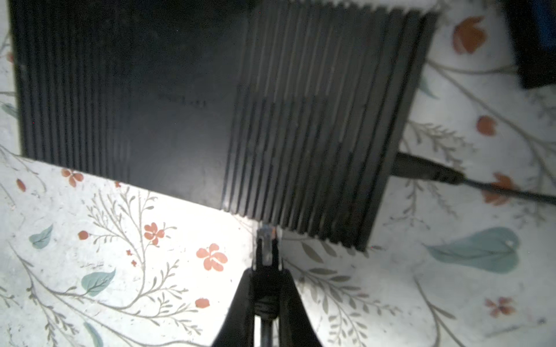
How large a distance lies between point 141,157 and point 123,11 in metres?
0.046

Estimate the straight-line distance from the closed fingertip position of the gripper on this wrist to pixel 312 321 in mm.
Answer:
35

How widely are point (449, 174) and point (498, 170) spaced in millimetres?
18

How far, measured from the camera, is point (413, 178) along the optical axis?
0.250 feet

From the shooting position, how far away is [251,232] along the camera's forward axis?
9.9 cm

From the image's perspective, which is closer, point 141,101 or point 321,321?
point 141,101

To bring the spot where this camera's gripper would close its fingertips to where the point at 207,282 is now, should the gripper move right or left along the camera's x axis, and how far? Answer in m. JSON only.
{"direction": "left", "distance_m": 0.033}

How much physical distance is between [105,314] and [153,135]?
134 millimetres

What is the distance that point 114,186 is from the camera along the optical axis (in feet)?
0.356

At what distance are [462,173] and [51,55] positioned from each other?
163 millimetres

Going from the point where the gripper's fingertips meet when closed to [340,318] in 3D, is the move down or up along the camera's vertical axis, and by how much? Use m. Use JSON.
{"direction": "down", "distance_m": 0.020}

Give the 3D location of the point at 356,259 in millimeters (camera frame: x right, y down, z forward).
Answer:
(42, 40, 91)

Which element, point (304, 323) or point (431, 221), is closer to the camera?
point (304, 323)

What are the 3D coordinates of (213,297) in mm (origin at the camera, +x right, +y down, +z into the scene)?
(-30, 68, 110)

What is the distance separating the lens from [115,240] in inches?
4.54

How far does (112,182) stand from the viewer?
4.27 inches

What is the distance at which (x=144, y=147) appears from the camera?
72 mm

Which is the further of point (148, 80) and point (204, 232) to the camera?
point (204, 232)

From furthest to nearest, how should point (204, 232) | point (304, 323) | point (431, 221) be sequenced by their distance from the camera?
point (204, 232) > point (431, 221) > point (304, 323)

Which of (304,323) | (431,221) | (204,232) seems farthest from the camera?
(204,232)

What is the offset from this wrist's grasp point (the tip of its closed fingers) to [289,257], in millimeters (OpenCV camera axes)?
(12, -9, 3)

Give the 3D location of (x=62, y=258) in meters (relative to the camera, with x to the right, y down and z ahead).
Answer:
(-0.133, 0.054, 0.126)

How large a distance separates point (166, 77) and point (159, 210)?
0.069 m

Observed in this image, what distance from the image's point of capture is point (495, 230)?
7.9 centimetres

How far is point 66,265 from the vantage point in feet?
0.416

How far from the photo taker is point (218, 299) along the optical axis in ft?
0.360

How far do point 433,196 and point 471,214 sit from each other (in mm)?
16
